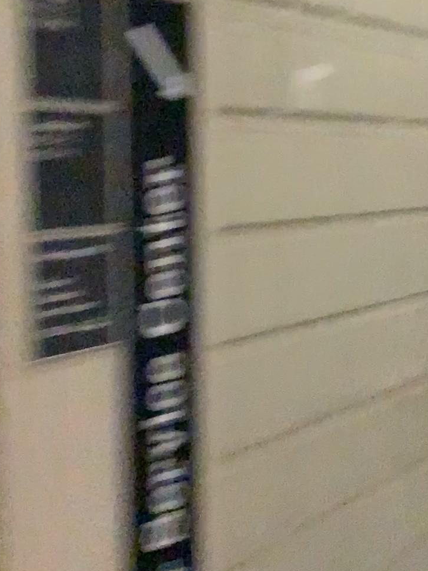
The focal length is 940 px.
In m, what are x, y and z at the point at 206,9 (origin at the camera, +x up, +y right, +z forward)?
(0.57, -0.02, 1.91)

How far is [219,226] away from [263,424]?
541 mm

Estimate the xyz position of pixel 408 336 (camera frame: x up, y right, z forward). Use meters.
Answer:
(-0.16, 0.61, 2.93)

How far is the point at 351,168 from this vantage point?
103 inches

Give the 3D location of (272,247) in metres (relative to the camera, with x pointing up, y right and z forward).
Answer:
(0.09, 0.15, 2.35)

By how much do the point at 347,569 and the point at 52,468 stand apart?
54.9 inches

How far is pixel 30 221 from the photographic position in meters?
1.58

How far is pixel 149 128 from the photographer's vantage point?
1754mm

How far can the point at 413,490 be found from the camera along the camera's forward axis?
304 cm

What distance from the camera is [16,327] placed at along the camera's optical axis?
157 centimetres

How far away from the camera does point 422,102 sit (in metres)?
2.89

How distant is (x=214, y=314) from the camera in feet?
7.13

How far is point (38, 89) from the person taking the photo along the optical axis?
1564 mm

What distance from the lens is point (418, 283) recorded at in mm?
2952
